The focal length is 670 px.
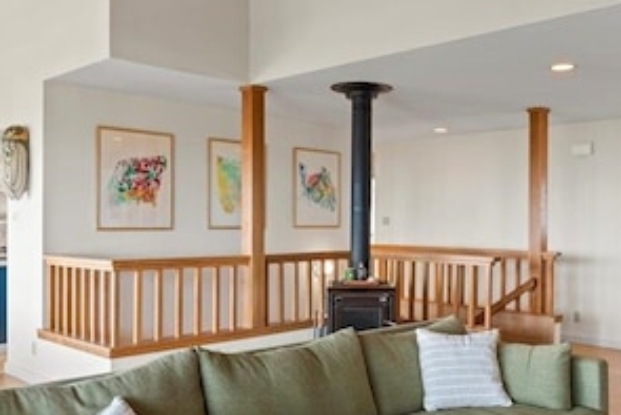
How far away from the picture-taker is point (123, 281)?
6082mm

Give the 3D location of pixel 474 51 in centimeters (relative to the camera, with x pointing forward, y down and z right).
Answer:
(420, -100, 106)

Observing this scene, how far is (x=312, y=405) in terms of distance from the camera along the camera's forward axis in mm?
2609

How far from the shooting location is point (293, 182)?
737 cm

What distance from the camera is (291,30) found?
17.0 ft

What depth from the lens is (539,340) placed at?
5944 mm

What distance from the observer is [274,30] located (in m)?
5.33

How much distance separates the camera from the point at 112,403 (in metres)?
2.13

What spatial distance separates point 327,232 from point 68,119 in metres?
3.11

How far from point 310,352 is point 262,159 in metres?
3.14

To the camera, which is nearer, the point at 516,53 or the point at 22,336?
the point at 516,53

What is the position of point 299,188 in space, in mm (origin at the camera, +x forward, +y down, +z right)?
(7429, -208, -89)

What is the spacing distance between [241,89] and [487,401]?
3637 mm

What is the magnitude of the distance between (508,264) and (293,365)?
17.0 ft

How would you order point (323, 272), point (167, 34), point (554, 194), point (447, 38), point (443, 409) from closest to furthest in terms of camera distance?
point (443, 409)
point (447, 38)
point (167, 34)
point (323, 272)
point (554, 194)

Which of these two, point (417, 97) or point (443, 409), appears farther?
point (417, 97)

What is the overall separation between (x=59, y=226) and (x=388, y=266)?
312 cm

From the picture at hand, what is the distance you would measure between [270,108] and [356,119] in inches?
62.8

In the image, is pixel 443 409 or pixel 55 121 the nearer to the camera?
pixel 443 409

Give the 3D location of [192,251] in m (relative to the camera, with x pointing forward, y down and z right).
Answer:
(6.58, 0.43, -1.10)

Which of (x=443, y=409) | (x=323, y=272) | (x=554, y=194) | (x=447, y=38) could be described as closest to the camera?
(x=443, y=409)

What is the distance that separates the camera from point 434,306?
6.64 metres

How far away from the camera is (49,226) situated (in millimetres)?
5641
